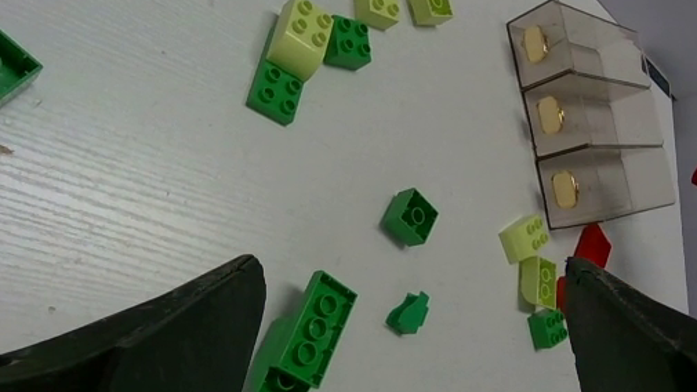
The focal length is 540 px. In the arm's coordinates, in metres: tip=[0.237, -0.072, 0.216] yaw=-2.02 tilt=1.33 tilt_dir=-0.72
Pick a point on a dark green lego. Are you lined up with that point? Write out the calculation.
Dark green lego: at (547, 323)
Going straight down, the gripper lands at: (137, 323)
Offset right in the image ≈ 0.358 m
Offset up in the image ≈ 0.029 m
Image right, in the arm's axes = (cos(yaw), sin(yaw)) = (cos(-2.02), sin(-2.02)) = (-0.434, -0.901)
Image up, in the arm's axes = (-sin(yaw), cos(yaw)) = (0.901, -0.434)
Move = offset right × image right + offset up × image up = 0.358 × (-0.434, -0.901) + 0.029 × (0.901, -0.434) = (-0.129, -0.335) m
New position = tip + move = (0.237, -0.072) + (-0.129, -0.335) = (0.108, -0.407) m
Distance to move = √((-0.129)² + (-0.335)²) = 0.359 m
Lined up (within 0.02 m)? 0.359 ≥ 0.02, so no
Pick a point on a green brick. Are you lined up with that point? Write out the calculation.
Green brick: at (348, 51)
Going straight down, the gripper lands at: (137, 323)
Offset right in the image ≈ 0.104 m
Offset up in the image ≈ 0.206 m
Image right, in the arm's axes = (cos(yaw), sin(yaw)) = (cos(-2.02), sin(-2.02)) = (-0.434, -0.901)
Image up, in the arm's axes = (-sin(yaw), cos(yaw)) = (0.901, -0.434)
Move = offset right × image right + offset up × image up = 0.104 × (-0.434, -0.901) + 0.206 × (0.901, -0.434) = (0.140, -0.183) m
New position = tip + move = (0.237, -0.072) + (0.140, -0.183) = (0.377, -0.255) m
Distance to move = √(0.140² + (-0.183)²) = 0.230 m
Lined up (within 0.02 m)? 0.230 ≥ 0.02, so no
